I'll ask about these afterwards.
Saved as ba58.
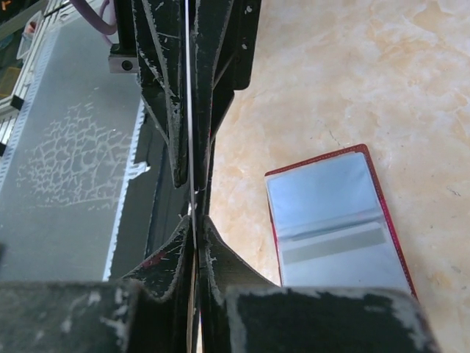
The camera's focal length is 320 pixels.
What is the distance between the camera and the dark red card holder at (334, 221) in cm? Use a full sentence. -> Looking through the camera, the dark red card holder at (334, 221) is about 29.1 cm away.
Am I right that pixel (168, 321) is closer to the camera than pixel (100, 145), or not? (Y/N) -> Y
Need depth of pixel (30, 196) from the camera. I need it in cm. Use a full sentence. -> Relative to the camera, pixel (30, 196) sits at a depth of 53.4 cm.
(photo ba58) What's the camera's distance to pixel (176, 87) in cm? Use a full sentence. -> Pixel (176, 87) sits 11.7 cm from the camera.
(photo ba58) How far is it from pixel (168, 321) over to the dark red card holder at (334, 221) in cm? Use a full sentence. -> The Euclidean distance from pixel (168, 321) to the dark red card holder at (334, 221) measures 26.4 cm.
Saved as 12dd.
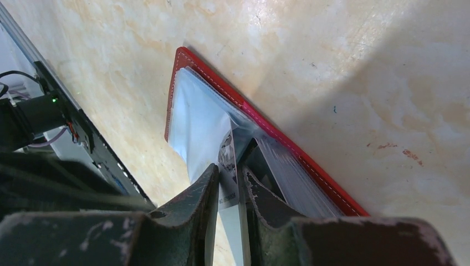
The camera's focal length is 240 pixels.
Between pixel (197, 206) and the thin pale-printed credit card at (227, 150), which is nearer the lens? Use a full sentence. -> Depth-wise, of the thin pale-printed credit card at (227, 150) and pixel (197, 206), the nearer is pixel (197, 206).
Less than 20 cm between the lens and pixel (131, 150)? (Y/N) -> N
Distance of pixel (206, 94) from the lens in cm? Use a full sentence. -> The camera is separated from pixel (206, 94) by 14.8 cm.
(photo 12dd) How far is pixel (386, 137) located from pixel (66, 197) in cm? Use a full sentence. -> Taking depth into account, pixel (386, 137) and pixel (66, 197) are 16.7 cm apart.
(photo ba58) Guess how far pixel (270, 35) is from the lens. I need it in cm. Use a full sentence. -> In camera coordinates, pixel (270, 35) has a depth of 43.5 cm.
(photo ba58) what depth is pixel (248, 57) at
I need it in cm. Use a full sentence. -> Pixel (248, 57) lies at roughly 17.1 cm from the camera.
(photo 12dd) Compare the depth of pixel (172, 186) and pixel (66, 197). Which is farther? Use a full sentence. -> Measured from the camera, the farther of pixel (172, 186) and pixel (66, 197) is pixel (172, 186).
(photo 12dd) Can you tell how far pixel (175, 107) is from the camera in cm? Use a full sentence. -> The distance from the camera to pixel (175, 107) is 18.1 cm.
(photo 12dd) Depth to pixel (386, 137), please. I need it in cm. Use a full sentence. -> The scene depth at pixel (386, 137) is 9.8 cm.
